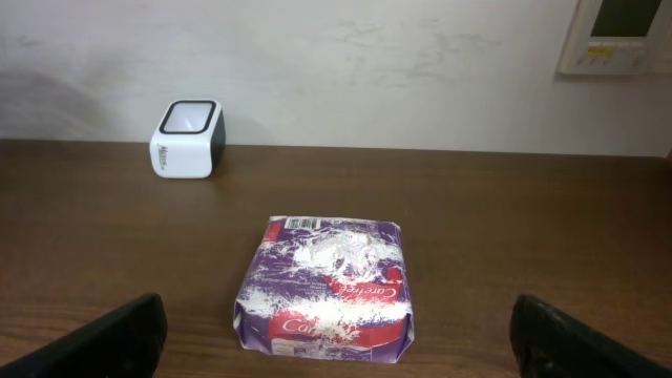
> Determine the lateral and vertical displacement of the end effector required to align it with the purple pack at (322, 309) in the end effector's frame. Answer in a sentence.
To line the gripper up with the purple pack at (322, 309) in its own frame, it should move 0.008 metres left and 0.106 metres down.
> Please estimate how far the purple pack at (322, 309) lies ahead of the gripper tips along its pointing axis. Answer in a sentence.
The forward distance from the fingertips along the gripper's axis to the purple pack at (322, 309) is 0.111 metres.
